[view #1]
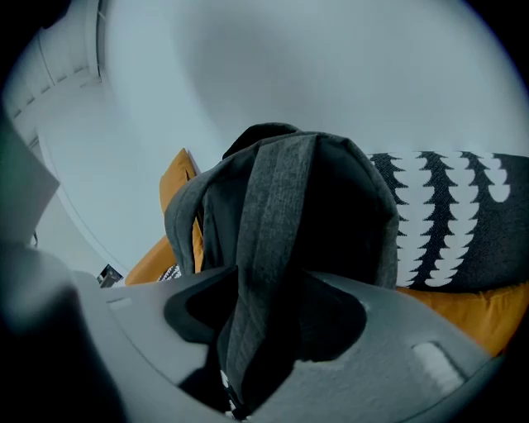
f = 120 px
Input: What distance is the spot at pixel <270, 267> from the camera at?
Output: Approximately 3.2 inches.
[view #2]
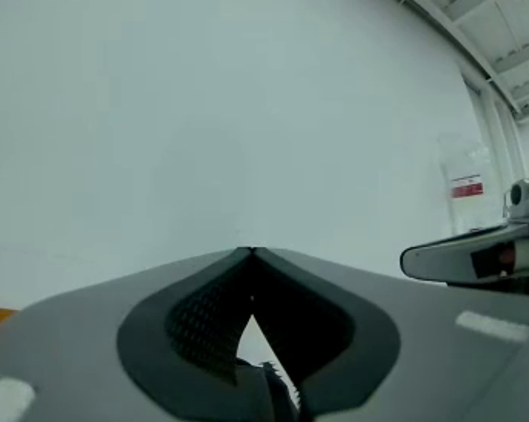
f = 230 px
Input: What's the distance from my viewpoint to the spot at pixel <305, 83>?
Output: Approximately 28.7 inches.
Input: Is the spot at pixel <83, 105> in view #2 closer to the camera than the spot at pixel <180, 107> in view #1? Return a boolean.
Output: False
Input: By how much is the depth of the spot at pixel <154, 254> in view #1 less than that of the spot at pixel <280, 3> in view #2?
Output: 5.9 inches.
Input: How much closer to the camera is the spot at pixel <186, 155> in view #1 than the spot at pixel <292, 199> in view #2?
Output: 12.3 inches.
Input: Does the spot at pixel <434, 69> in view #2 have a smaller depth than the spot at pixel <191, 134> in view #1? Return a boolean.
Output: False
